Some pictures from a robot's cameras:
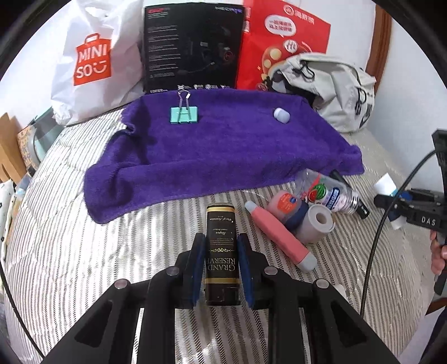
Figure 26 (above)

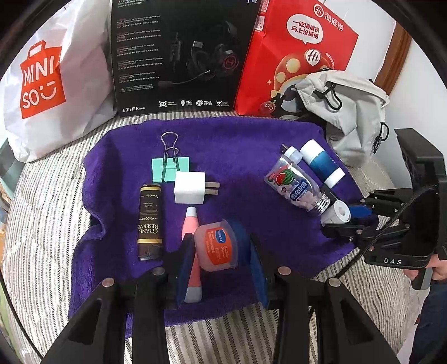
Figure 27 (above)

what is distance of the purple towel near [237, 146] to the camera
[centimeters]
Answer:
23.4 centimetres from the camera.
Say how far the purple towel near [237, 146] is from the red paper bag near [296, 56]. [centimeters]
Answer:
About 19.1 centimetres apart.
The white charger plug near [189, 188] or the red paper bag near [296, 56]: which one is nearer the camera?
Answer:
Closer: the white charger plug
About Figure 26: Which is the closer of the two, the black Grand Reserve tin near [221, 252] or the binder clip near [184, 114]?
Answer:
That would be the black Grand Reserve tin.
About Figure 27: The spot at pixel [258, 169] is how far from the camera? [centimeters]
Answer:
The depth is 21.8 centimetres.
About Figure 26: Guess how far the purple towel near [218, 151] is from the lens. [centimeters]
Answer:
The depth is 21.3 centimetres.
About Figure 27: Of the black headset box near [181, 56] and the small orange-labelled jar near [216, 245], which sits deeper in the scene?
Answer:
The farther one is the black headset box.
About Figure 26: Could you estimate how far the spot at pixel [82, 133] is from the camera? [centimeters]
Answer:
24.3 centimetres.
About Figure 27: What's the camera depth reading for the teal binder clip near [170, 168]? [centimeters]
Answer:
Somewhere near 17.8 centimetres.
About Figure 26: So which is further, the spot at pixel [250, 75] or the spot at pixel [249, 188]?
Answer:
The spot at pixel [250, 75] is the more distant one.
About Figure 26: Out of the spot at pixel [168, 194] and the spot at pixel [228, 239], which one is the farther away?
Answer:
The spot at pixel [168, 194], it's more distant.
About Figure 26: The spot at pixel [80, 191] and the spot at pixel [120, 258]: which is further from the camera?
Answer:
The farther one is the spot at pixel [80, 191].
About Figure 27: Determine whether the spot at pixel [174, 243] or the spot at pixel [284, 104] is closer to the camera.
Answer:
The spot at pixel [174, 243] is in front.
